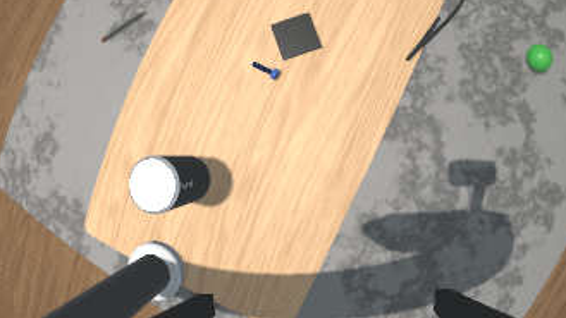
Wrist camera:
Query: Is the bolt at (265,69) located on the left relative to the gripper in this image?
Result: yes
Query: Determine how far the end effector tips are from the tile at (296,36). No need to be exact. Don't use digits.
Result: forty-one centimetres
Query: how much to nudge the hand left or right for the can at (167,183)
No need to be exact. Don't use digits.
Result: left by seventeen centimetres
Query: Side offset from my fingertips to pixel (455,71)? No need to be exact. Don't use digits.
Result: right by nineteen centimetres
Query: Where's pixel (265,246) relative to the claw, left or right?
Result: left
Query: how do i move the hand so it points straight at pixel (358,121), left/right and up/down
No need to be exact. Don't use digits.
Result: right by five centimetres / up by thirteen centimetres
